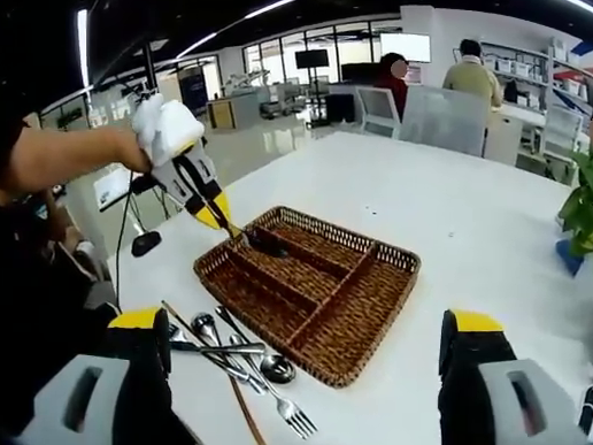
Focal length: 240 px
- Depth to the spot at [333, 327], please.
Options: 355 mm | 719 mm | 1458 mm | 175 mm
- 355 mm
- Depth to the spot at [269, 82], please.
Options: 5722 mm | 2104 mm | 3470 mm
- 5722 mm
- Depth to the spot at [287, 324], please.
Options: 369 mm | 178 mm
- 369 mm
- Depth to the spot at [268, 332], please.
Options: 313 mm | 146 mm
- 313 mm
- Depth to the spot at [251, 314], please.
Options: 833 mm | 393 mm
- 393 mm
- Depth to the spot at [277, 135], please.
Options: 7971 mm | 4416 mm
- 4416 mm
